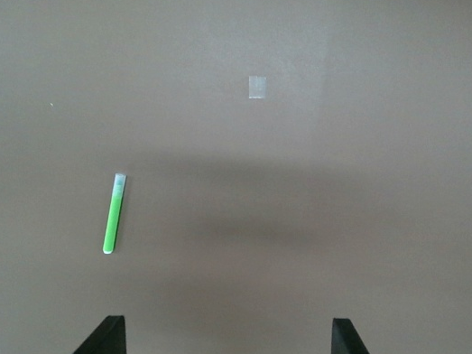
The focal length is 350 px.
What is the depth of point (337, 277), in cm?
56.0
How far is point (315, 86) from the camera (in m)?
0.49
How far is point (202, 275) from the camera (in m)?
0.57
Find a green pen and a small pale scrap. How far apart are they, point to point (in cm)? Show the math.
Green pen: pixel (119, 179), depth ≈ 53.4 cm
Small pale scrap: pixel (258, 82), depth ≈ 49.5 cm
Difference in the image plane ≈ 25.1 cm
Depth difference = 53.4 − 49.5 = 3.9 cm
Distance = √(difference in the image plane² + depth difference²) = √(25.1² + 3.9²) = 25.4 cm
